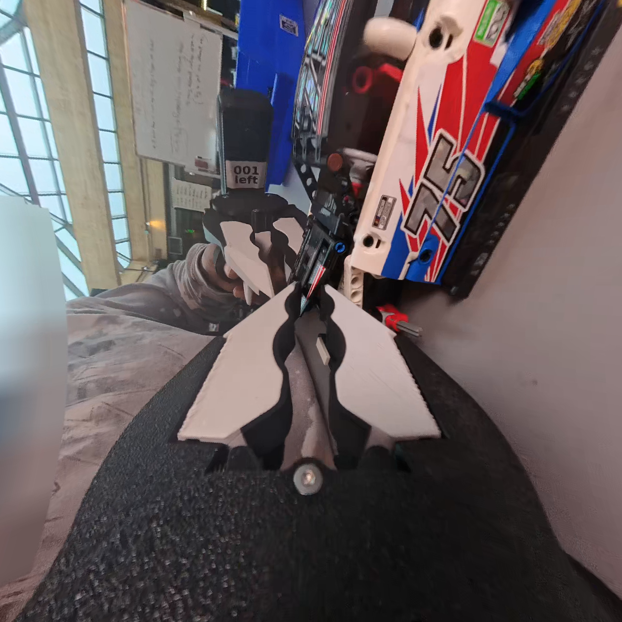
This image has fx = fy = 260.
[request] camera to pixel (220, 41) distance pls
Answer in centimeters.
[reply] 186.7 cm
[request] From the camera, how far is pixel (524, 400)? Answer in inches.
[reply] 3.6 in
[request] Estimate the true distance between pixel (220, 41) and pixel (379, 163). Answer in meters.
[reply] 2.662 m
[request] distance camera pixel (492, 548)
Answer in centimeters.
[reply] 4.3 cm
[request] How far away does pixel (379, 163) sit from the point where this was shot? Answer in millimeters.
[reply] 97 mm
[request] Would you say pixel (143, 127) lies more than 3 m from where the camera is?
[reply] no
